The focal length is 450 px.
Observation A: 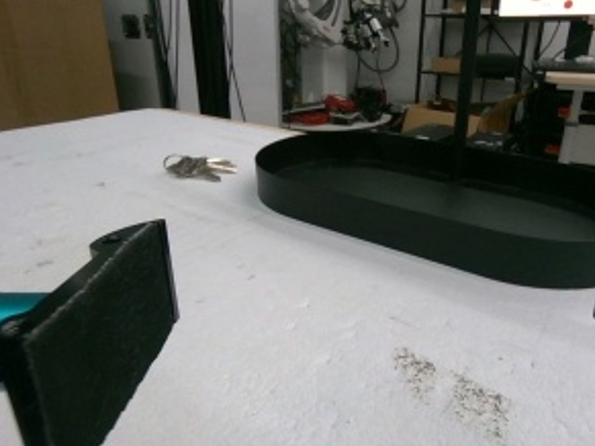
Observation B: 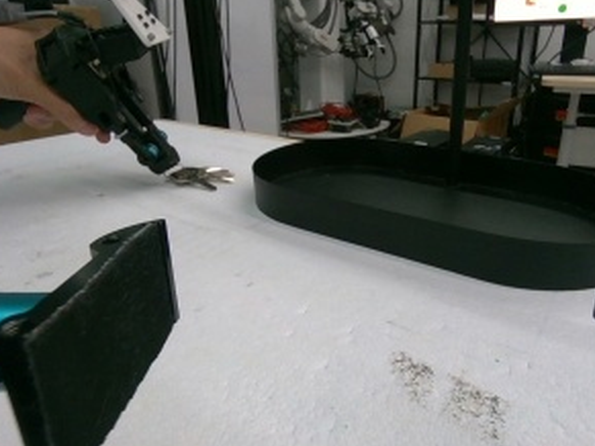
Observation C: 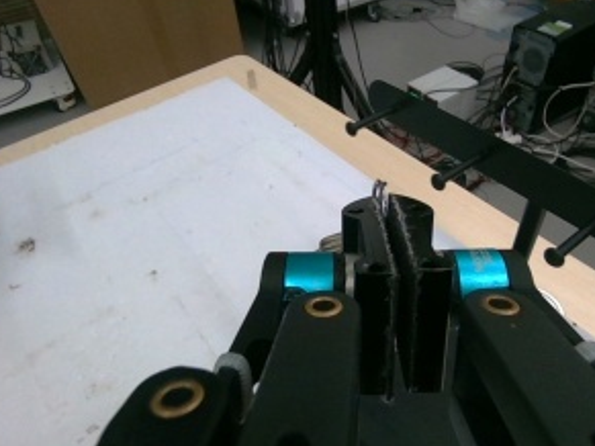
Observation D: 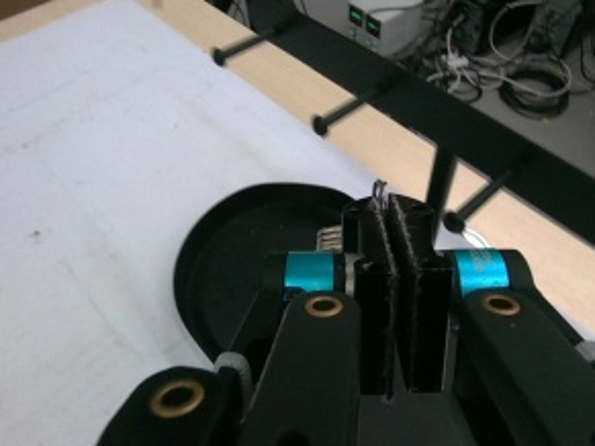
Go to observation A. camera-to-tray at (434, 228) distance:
10.1 inches
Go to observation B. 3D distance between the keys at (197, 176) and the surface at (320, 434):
12.8 inches
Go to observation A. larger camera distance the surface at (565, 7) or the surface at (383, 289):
The surface at (565, 7)
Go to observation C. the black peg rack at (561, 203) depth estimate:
8.2 inches
